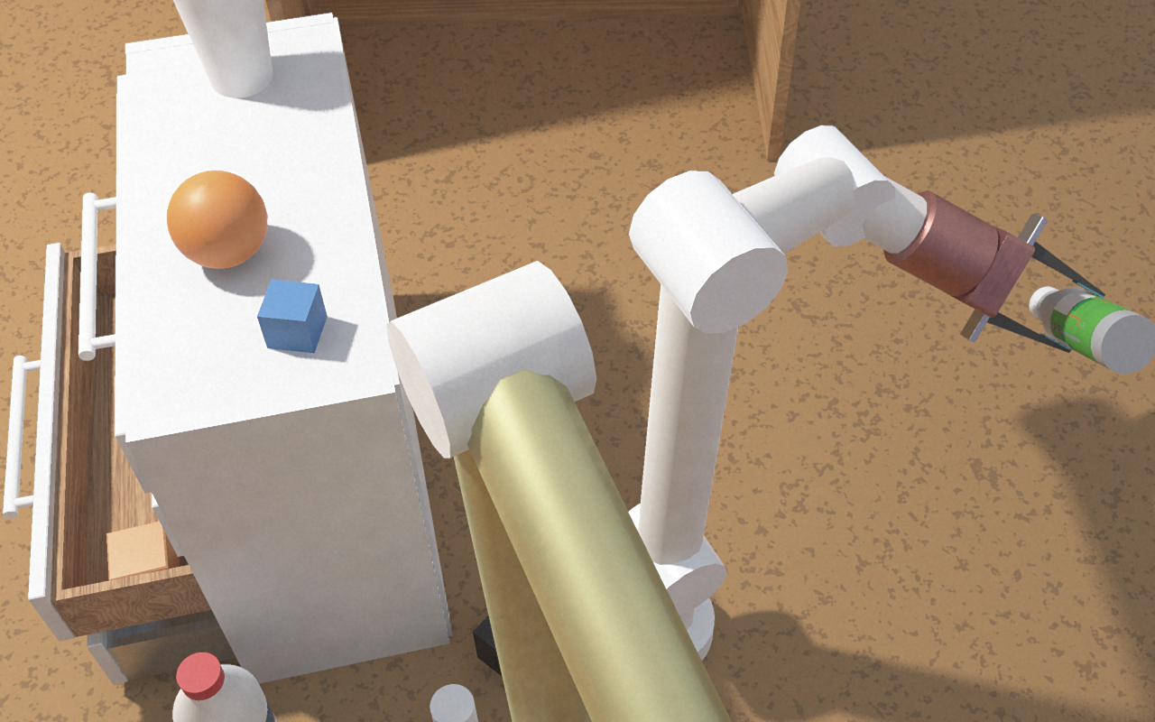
How far would I have to move to get from the cube at <292, 316> to the ball at <217, 219> in a straight line? (in centimetres) Roughly is fine. Just the number.

9

How far would I have to move to get from the bottle at <1095, 328> to the surface at <1030, 705> in a straight line? (in centimetres) Roughly is fine. Just the number.

31

How far would I have to move to get from the surface at <1070, 652> to the surface at <493, 463> in a straight line? (in centimetres) Roughly is fine. Just the number.

71

How far would I have to move to get from the surface at <503, 105> to the surface at <948, 273> in a straight line? (in centimetres) Roughly is fine. Just the number.

69

How far would I have to move to get from the surface at <1130, 597> to the surface at <1001, 673> in a straight line? (in centimetres) Roughly is fine. Just the number.

14

is the bottle at <1095, 328> behind the cube at <292, 316> depth-wise

yep

how much further back is the surface at <503, 105> compared to the ball at <217, 219>
(in centimetres) Roughly is fine. Just the number.

69

Which one's further back, the surface at <493, 463> or the surface at <1030, 705>?

surface at <1030, 705>

